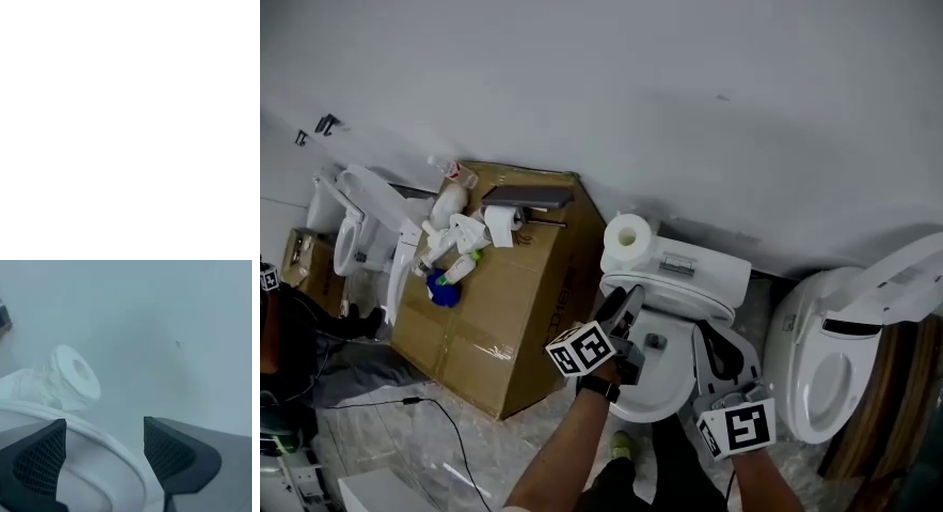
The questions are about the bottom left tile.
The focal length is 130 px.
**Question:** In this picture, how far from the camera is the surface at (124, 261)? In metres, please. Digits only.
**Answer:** 0.296

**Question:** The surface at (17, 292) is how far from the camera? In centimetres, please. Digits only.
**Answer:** 27.7

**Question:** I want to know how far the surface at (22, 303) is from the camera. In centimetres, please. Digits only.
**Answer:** 29.4

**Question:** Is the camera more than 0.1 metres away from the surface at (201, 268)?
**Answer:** Yep.

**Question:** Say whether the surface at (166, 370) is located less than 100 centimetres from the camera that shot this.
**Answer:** Yep.

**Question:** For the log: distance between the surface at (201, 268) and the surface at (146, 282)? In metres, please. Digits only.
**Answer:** 0.222

